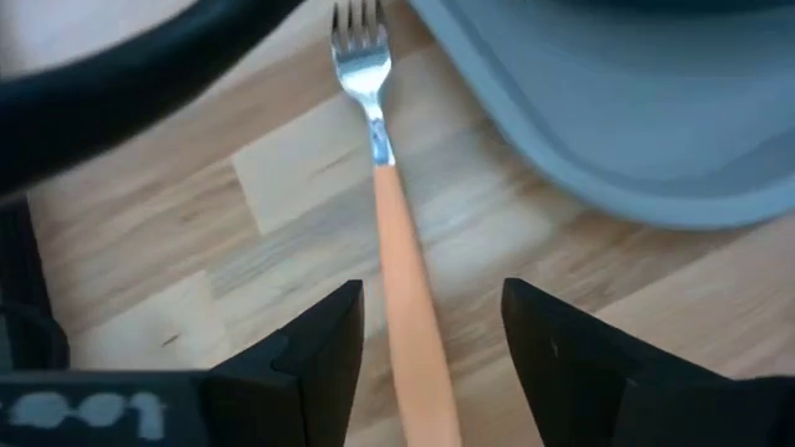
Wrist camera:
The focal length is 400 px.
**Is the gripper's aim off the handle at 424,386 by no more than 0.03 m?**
No.

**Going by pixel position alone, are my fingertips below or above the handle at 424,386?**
In the photo, the fingertips are above the handle at 424,386.

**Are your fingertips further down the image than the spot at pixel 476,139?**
Yes.

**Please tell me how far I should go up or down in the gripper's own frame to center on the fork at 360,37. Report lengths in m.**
Approximately 0.075 m up.

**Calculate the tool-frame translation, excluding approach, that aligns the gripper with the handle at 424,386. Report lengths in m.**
It's 0.002 m left and 0.043 m down in the gripper's frame.

